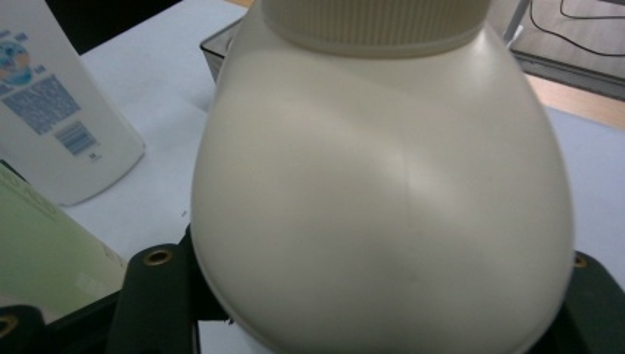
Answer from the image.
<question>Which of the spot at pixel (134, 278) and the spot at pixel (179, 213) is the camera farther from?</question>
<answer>spot at pixel (179, 213)</answer>
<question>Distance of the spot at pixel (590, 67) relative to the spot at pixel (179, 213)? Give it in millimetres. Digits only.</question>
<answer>1811</answer>
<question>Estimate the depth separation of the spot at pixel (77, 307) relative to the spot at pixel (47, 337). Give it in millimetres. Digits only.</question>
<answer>110</answer>
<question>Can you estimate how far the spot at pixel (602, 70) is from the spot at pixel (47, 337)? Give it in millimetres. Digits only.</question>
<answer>1922</answer>
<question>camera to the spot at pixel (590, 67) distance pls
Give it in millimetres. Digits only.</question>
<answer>1393</answer>
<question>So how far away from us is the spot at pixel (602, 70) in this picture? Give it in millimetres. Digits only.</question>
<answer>1377</answer>
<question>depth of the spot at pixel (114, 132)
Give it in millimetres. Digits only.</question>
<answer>301</answer>
